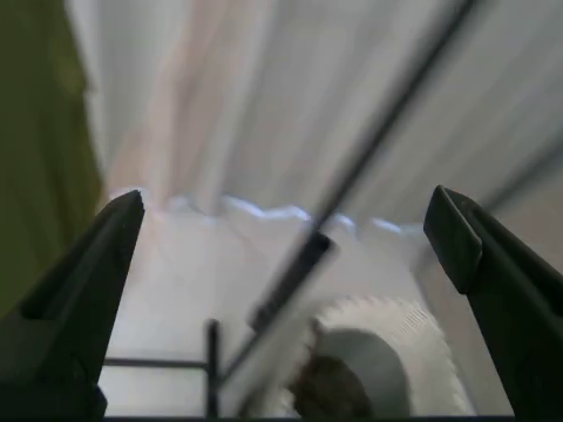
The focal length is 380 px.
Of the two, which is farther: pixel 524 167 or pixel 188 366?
pixel 524 167

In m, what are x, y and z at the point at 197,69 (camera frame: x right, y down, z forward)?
(-0.217, -0.363, 0.954)

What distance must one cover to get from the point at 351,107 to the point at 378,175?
1.088ft

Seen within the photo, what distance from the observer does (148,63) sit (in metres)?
0.93

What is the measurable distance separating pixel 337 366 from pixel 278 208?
62.8cm

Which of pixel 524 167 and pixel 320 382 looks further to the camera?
pixel 524 167

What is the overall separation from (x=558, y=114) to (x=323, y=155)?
730mm

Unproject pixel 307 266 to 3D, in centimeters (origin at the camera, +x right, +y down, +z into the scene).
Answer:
(3.6, 7.9, 53.9)

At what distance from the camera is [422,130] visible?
48.37 inches

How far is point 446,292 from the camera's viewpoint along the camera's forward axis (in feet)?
4.88

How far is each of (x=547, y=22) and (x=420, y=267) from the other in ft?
3.20

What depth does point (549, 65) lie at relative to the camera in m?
1.09

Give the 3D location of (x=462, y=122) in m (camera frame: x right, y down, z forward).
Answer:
(0.570, -0.280, 1.226)

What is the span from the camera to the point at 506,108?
1193mm

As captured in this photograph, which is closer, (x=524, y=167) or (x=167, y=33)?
(x=167, y=33)

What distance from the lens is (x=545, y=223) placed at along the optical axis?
1193 mm

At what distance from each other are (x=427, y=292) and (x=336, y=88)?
95.4 cm

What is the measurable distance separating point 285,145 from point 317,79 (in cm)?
24.4

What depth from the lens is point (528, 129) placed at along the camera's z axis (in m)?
1.26

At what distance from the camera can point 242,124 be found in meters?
1.11

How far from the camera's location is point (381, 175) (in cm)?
137.3
